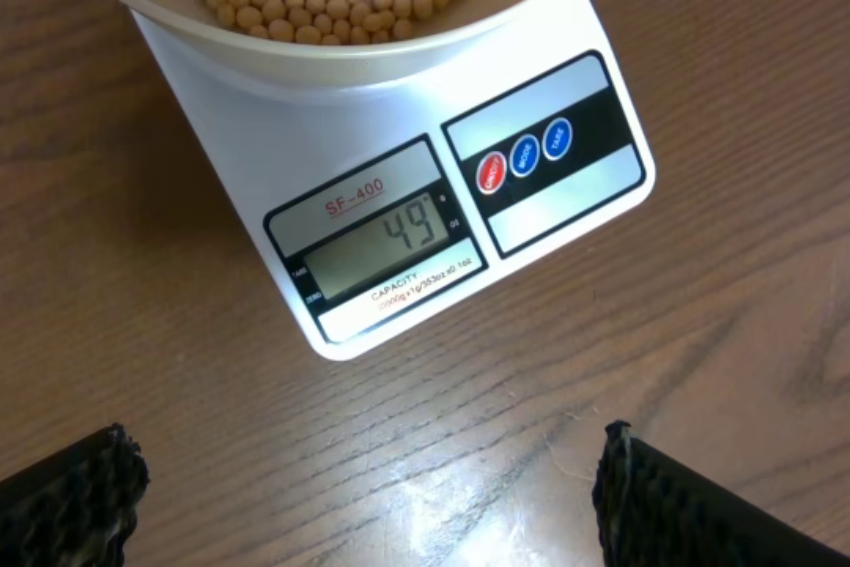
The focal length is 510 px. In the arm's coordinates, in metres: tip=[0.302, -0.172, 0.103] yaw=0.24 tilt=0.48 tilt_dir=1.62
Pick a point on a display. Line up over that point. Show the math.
Display: at (386, 238)
Spot straight below the gripper: (343, 373)
Gap right in the picture ≈ 0.015 m
Gap up in the picture ≈ 0.052 m
Picture right, in the arm's axes = (cos(yaw), sin(yaw)) = (cos(0.24), sin(0.24)) = (0.971, 0.238)
Picture up, in the arm's axes = (-sin(yaw), cos(yaw)) = (-0.238, 0.971)
Move = gap right × picture right + gap up × picture up = 0.015 × (0.971, 0.238) + 0.052 × (-0.238, 0.971) = (0.002, 0.054) m
New position = tip + move = (0.302, -0.172) + (0.002, 0.054) = (0.304, -0.118) m
Length of the move = √(0.002² + 0.054²) = 0.054 m
Already lined up (within 0.02 m)? 0.054 ≥ 0.02, so no
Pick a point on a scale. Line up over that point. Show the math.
Scale: at (576, 199)
Spot straight below the gripper: (343, 373)
Gap right in the picture ≈ 0.089 m
Gap up in the picture ≈ 0.069 m
Picture right, in the arm's axes = (cos(yaw), sin(yaw)) = (cos(0.24), sin(0.24)) = (0.971, 0.238)
Picture up, in the arm's axes = (-sin(yaw), cos(yaw)) = (-0.238, 0.971)
Move = gap right × picture right + gap up × picture up = 0.089 × (0.971, 0.238) + 0.069 × (-0.238, 0.971) = (0.070, 0.088) m
New position = tip + move = (0.302, -0.172) + (0.070, 0.088) = (0.372, -0.084) m
Length of the move = √(0.070² + 0.088²) = 0.112 m
Already lined up (within 0.02 m)? 0.112 ≥ 0.02, so no
